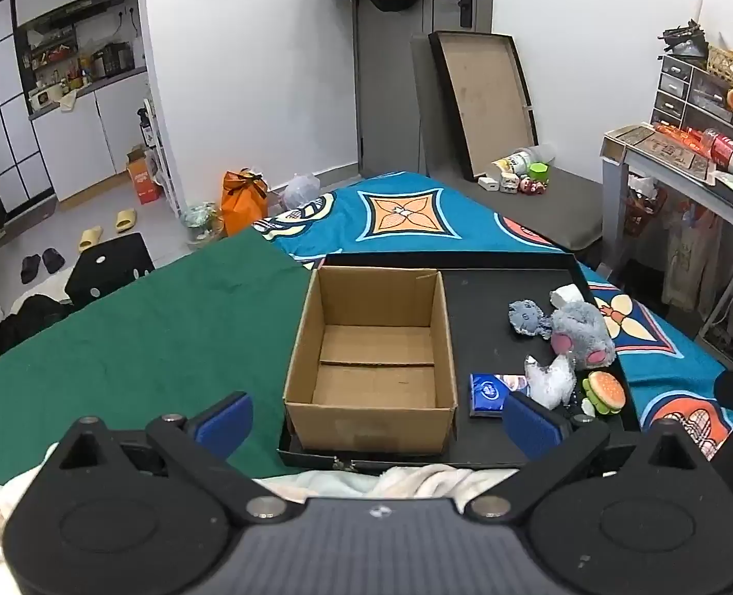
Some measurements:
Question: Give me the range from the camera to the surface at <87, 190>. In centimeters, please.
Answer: Approx. 208.9 centimeters.

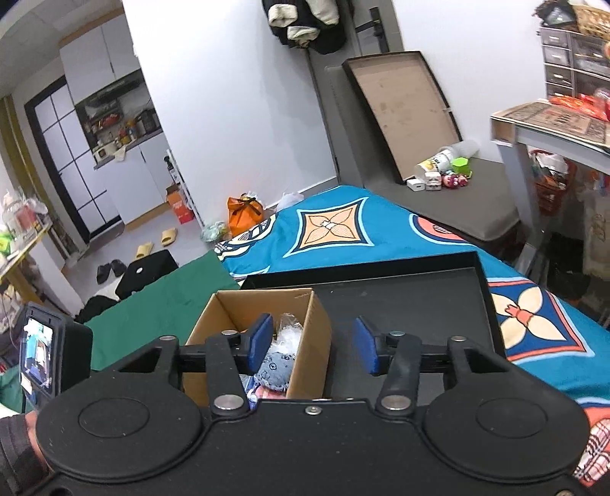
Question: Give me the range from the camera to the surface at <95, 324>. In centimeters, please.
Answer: Approx. 58.2 centimeters.

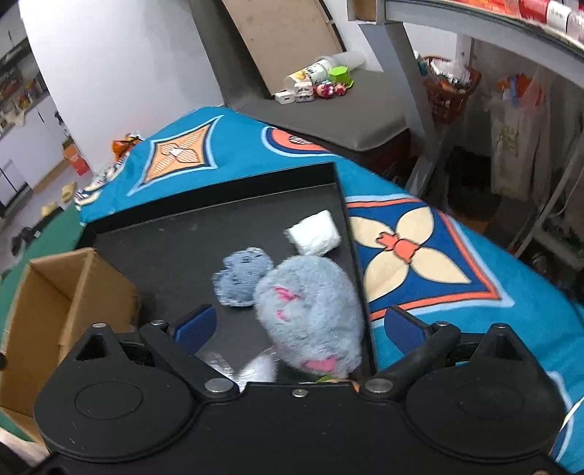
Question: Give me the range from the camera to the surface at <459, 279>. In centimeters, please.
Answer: Approx. 23.6 centimeters.

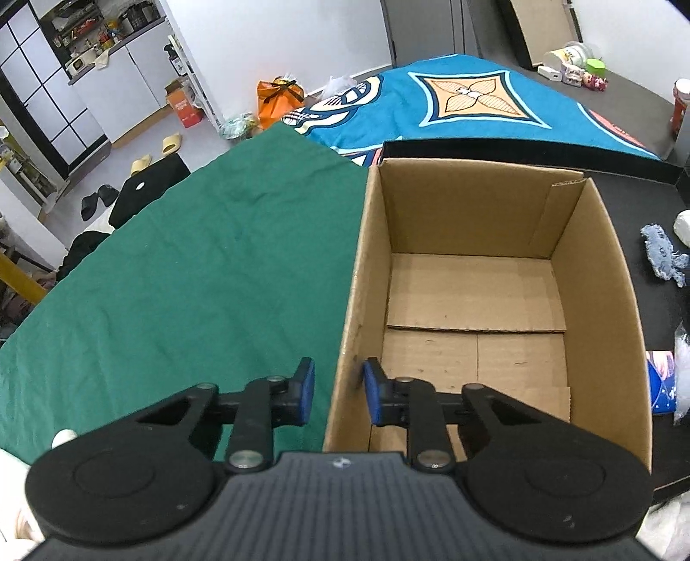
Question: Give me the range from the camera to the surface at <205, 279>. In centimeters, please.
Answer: Approx. 33.2 centimeters.

